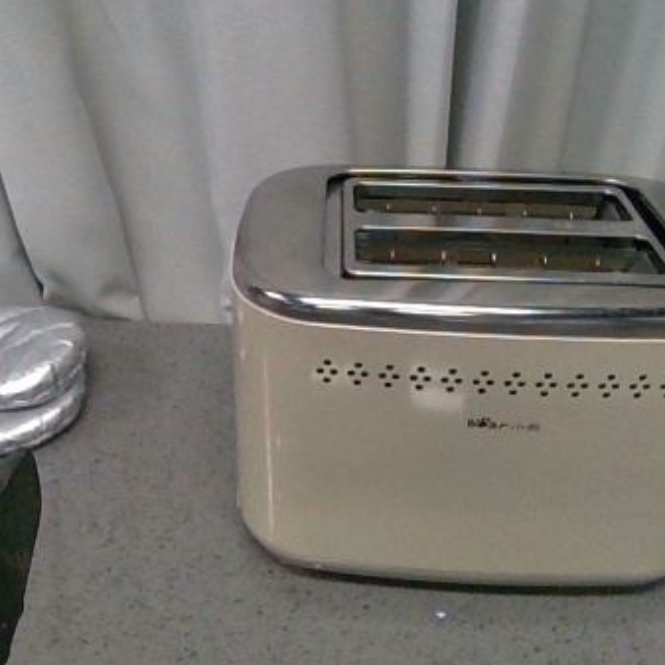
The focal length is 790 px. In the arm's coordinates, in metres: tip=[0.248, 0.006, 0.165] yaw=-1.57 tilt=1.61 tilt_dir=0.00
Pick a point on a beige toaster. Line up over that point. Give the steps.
Beige toaster: pixel (492, 364)
Spot straight below the gripper: below the picture
Gap right in the picture ≈ 0.077 m
Gap up in the picture ≈ 0.201 m
Picture right, in the arm's axes = (cos(yaw), sin(yaw)) = (cos(-1.57), sin(-1.57)) = (0.001, -1.000)
Picture up, in the arm's axes = (-sin(yaw), cos(yaw)) = (1.000, 0.001)
Move = gap right × picture right + gap up × picture up = 0.077 × (0.001, -1.000) + 0.201 × (1.000, 0.001) = (0.201, -0.077) m
New position = tip + move = (0.248, 0.006) + (0.201, -0.077) = (0.449, -0.071) m
Length of the move = √(0.201² + (-0.077)²) = 0.215 m
Already lined up (within 0.02 m)? 0.215 ≥ 0.02, so no
